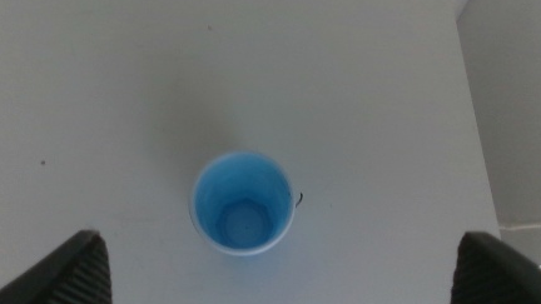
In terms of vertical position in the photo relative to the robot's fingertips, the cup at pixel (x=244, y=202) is further up.
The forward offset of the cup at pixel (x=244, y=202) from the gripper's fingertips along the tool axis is 0.302 meters.
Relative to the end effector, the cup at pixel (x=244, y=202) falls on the left.
